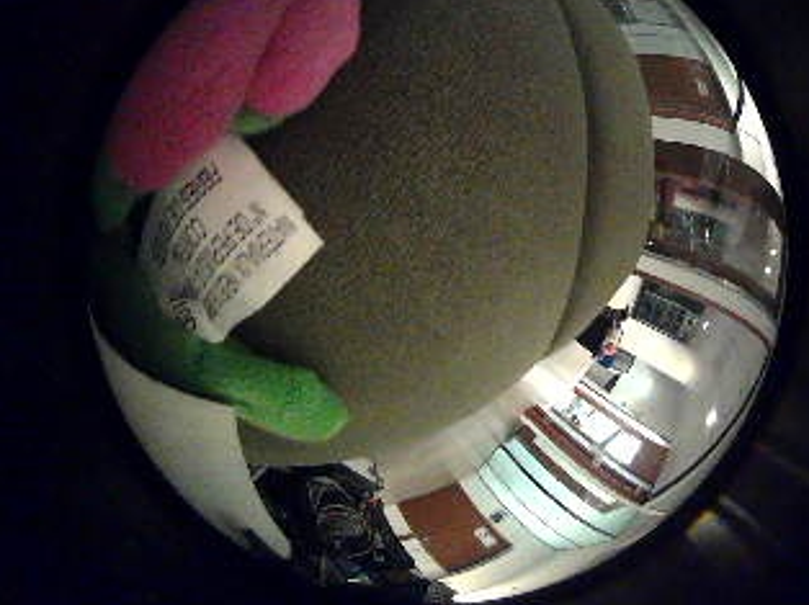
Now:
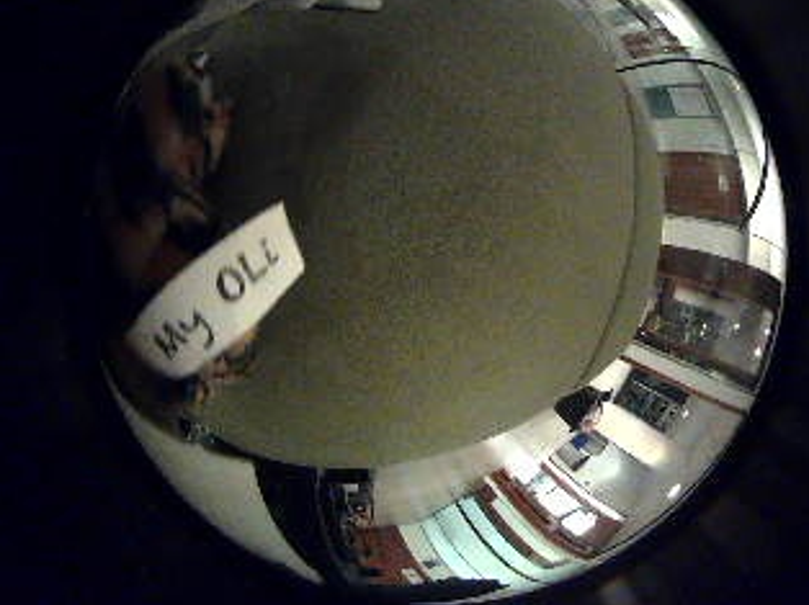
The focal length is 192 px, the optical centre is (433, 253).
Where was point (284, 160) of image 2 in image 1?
moved
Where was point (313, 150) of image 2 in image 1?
moved
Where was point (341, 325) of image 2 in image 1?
moved
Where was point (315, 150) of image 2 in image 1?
moved
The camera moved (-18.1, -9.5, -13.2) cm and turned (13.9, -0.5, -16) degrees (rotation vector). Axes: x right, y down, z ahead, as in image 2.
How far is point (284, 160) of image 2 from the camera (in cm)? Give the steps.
In image 1: it moved, so can't triangulate
Depth by eye: about 6.5 cm
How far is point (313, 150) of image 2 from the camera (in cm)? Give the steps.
In image 1: it moved, so can't triangulate
Depth by eye: about 6.9 cm
